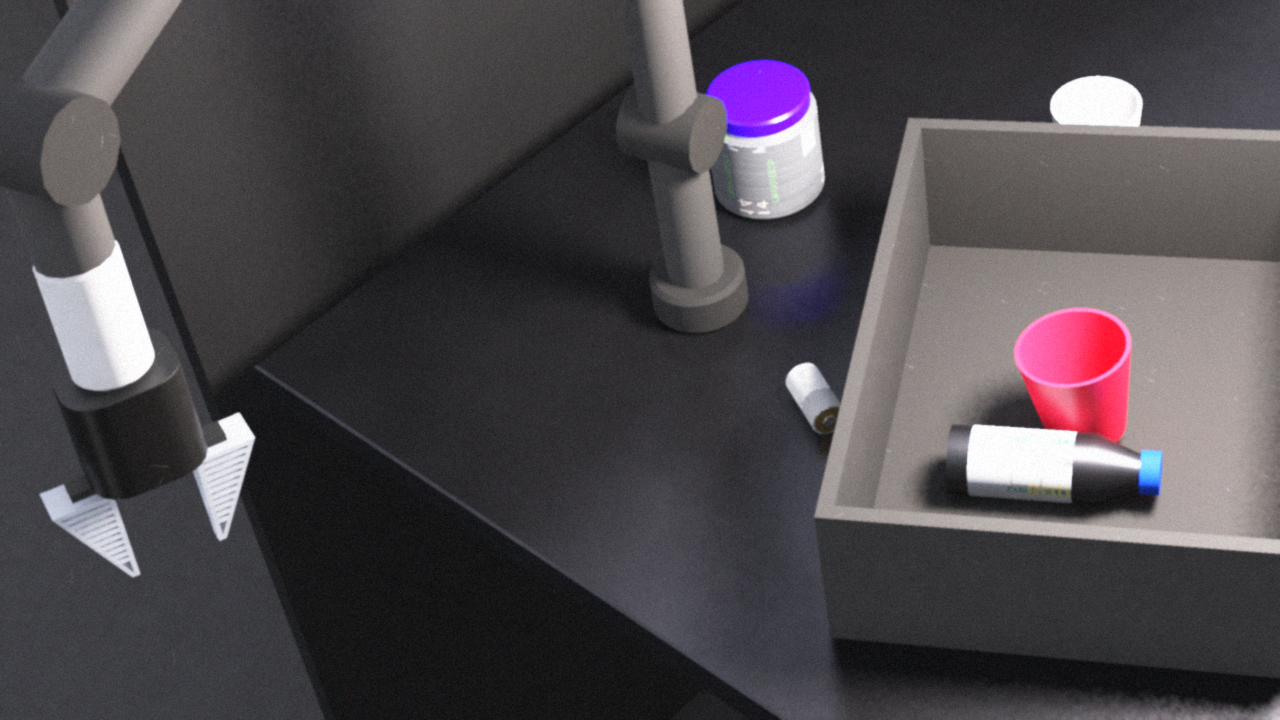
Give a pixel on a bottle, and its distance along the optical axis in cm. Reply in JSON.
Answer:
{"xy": [1046, 465], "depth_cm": 163.0}

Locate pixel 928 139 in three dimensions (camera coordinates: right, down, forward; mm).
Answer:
(215, -164, 1792)

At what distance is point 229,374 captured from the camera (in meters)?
1.964

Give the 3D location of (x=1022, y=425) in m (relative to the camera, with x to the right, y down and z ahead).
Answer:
(0.272, 0.047, 1.717)

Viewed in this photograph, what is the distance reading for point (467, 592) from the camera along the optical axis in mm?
2327

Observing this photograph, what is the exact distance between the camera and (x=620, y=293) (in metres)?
1.882

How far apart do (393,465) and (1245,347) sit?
2.065ft

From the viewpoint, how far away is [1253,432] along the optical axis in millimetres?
1681

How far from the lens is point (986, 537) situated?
4.927ft

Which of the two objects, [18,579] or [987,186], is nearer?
[987,186]

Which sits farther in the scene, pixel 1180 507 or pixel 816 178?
pixel 816 178

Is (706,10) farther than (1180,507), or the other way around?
(706,10)

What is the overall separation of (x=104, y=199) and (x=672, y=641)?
2116 millimetres

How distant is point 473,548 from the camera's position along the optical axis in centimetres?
230.4

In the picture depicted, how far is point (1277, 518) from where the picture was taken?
162.3 centimetres

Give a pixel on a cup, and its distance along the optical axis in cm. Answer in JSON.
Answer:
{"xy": [1073, 361], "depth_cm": 169.4}

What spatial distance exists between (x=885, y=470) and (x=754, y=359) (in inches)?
6.17

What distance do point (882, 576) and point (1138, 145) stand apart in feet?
1.352

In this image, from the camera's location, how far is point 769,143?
6.105ft
